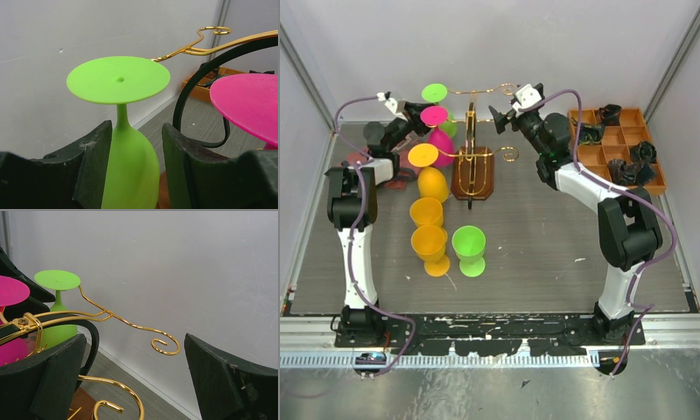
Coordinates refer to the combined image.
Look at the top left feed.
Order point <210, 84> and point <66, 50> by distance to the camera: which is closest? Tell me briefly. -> Point <66, 50> is closest.
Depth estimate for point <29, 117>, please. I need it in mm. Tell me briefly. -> Around 249 mm.
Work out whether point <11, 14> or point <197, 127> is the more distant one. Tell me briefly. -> Point <197, 127> is more distant.
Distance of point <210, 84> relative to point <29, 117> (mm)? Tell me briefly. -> Roughly 519 mm.
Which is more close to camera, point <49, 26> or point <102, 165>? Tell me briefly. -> That would be point <102, 165>.
